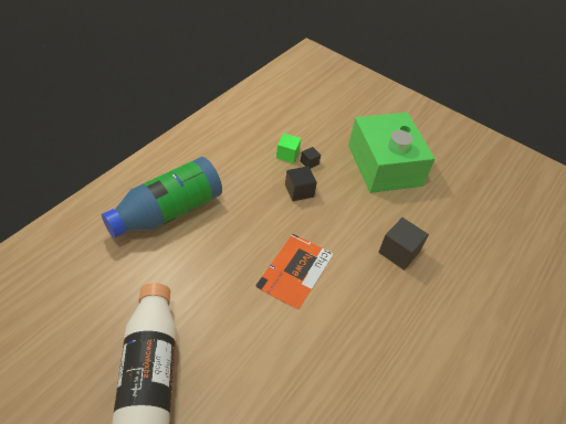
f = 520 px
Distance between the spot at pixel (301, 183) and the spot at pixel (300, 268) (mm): 107 millimeters
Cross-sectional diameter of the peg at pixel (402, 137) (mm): 26 millimeters
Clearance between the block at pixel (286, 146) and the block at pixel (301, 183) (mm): 34 millimeters
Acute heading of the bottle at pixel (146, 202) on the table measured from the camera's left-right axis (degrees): 39 deg
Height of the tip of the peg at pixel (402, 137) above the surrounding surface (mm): 17 millimeters
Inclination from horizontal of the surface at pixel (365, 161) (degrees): 90 deg
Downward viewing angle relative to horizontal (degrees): 50 deg
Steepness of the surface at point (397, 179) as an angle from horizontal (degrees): 90 deg
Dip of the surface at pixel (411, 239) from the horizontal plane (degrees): 0 deg
